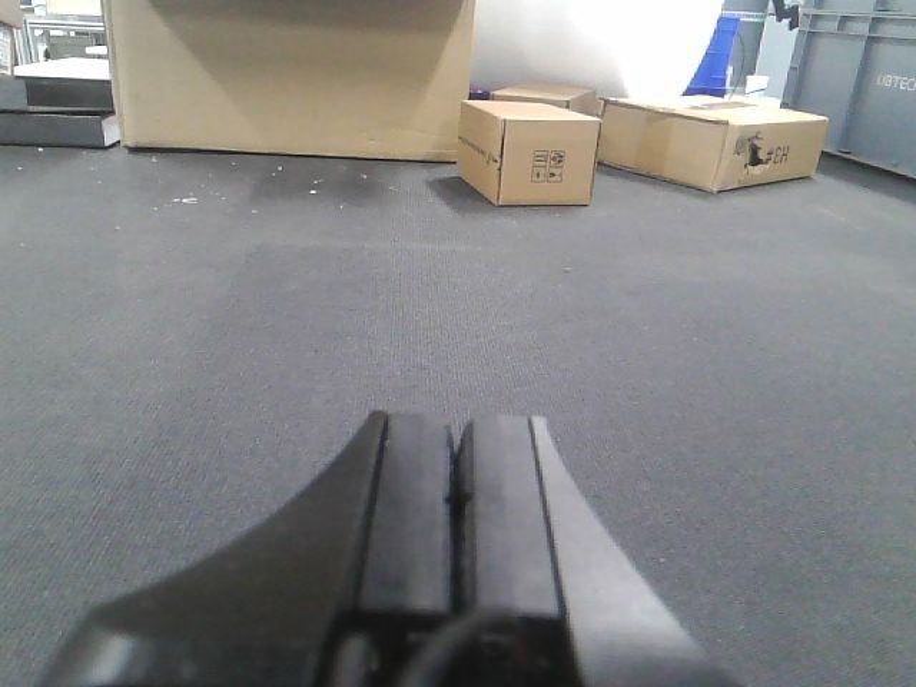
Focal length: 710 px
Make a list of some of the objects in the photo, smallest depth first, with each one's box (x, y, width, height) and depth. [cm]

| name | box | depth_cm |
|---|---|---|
| small cardboard box | [458, 100, 143, 105] | 75.2 |
| flat cardboard box | [0, 107, 120, 42] | 88.6 |
| small cardboard box | [598, 96, 229, 96] | 88.8 |
| large cardboard box | [103, 0, 371, 160] | 92.0 |
| flat cardboard box | [14, 57, 100, 55] | 92.0 |
| small cardboard box | [491, 82, 110, 34] | 99.6 |
| gray plastic crate | [784, 0, 132, 176] | 111.6 |

